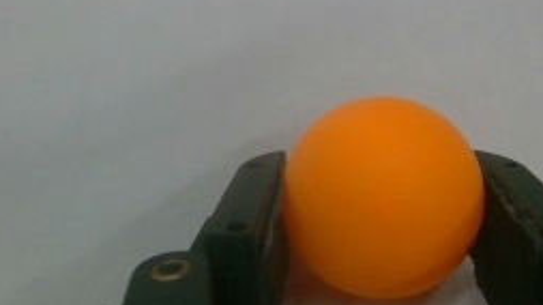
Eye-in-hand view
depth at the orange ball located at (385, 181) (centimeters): 7.2
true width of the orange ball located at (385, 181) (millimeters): 35
